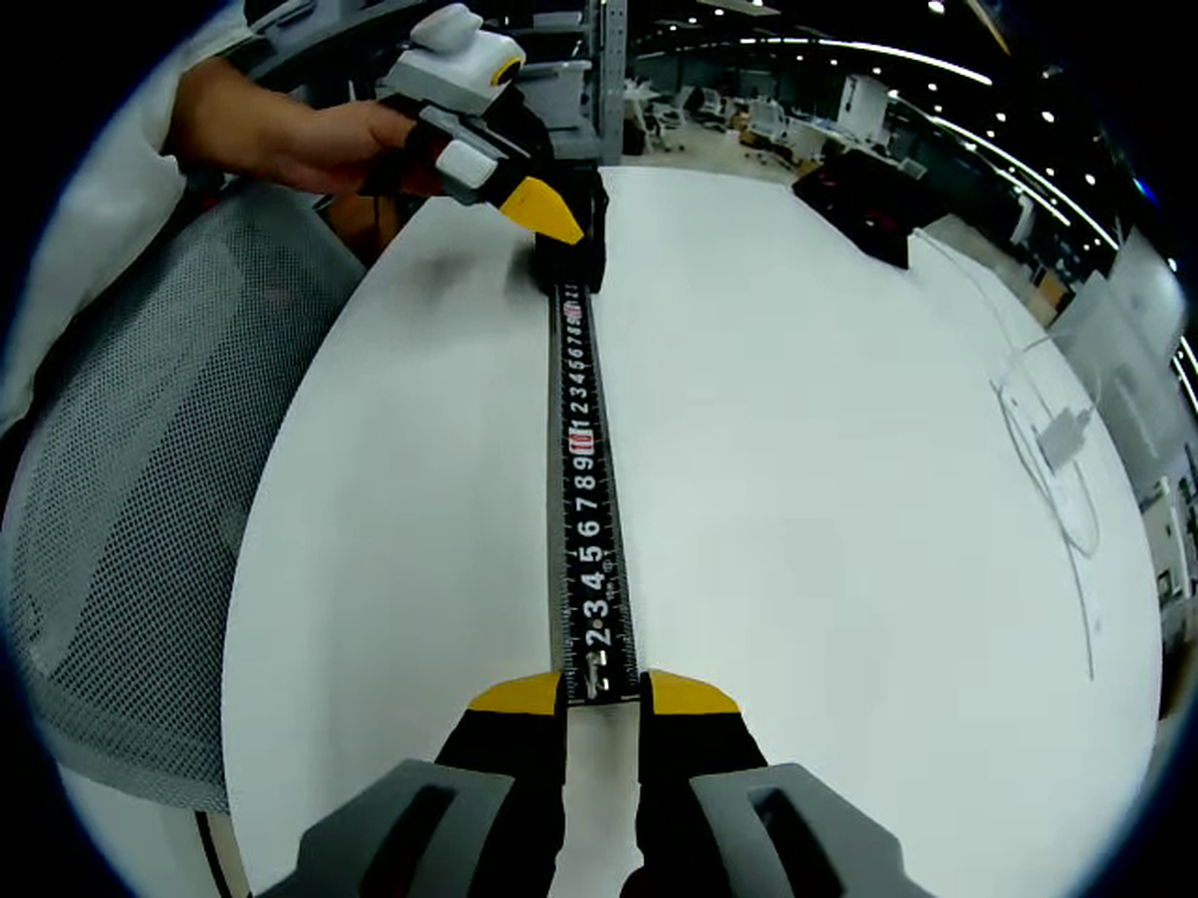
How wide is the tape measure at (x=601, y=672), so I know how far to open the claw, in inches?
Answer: 1 inch
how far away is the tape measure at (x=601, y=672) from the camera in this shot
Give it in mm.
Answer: 111 millimetres
